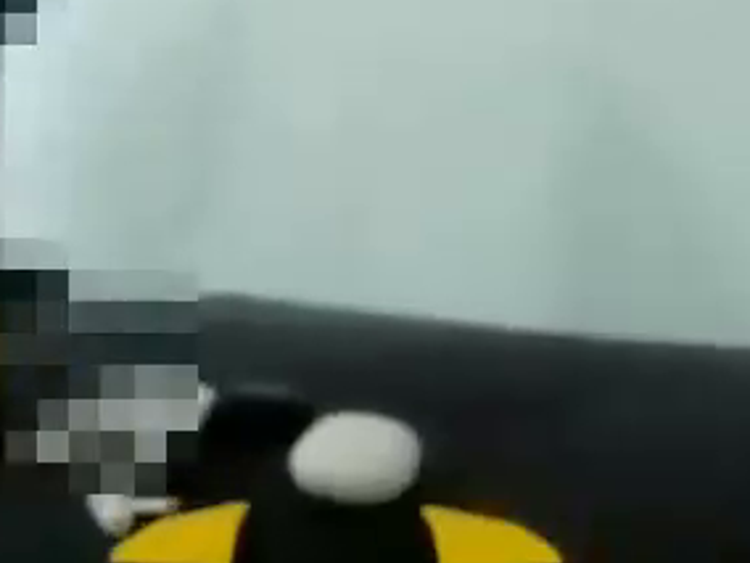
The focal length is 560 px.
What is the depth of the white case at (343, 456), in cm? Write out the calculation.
Actual size ≈ 5.5 cm
Endpoints: (287, 450), (418, 466)
Apparent size = √((418 − 287)² + (466 − 450)²) = 132 px
Distance from the camera = focal length × actual size / apparent size = 560 × 5.5 / 132 = 23.3 cm
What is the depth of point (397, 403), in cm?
34.9
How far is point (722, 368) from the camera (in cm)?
37.7
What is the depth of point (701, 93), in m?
0.462
